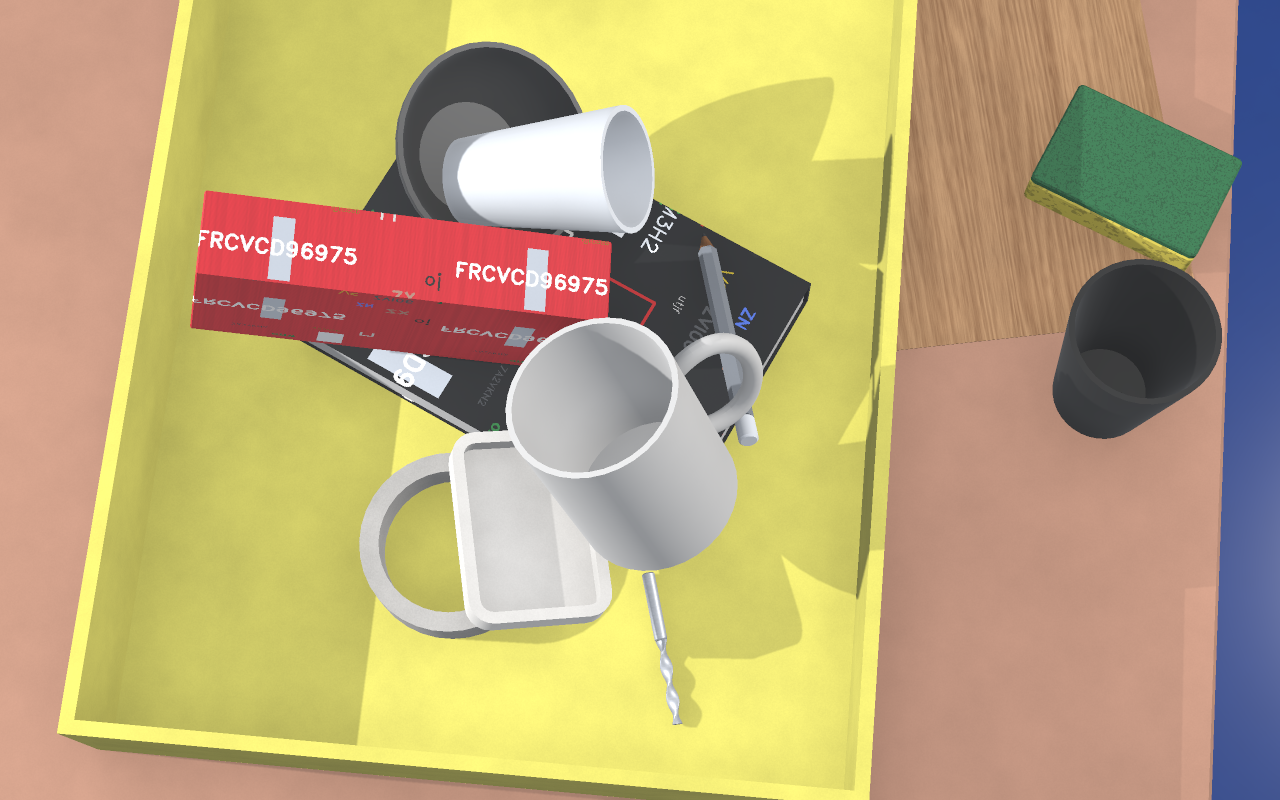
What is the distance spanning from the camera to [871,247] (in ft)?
3.745

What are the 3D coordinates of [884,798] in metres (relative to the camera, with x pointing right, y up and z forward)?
(0.127, -0.208, 1.062)

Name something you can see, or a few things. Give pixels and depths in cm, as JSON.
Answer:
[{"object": "sponge", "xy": [1132, 178], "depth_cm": 112.0}]

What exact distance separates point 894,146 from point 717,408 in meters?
0.168

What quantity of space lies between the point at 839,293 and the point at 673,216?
10.3 cm

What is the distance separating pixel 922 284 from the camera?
3.732 feet

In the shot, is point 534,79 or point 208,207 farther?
point 534,79

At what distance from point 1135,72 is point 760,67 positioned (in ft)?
0.706

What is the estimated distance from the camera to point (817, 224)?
1.146 metres

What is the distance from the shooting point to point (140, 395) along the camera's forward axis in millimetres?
1073

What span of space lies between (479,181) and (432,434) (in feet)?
0.486

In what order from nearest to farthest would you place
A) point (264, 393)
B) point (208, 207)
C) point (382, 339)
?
point (208, 207) < point (382, 339) < point (264, 393)

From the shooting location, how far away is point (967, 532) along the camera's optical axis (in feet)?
3.607

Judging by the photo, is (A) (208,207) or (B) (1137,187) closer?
(A) (208,207)

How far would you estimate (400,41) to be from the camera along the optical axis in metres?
1.181

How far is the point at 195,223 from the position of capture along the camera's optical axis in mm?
1153

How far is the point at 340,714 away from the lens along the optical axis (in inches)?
42.36

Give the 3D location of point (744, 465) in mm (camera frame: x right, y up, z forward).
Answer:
(57, -36, 1109)
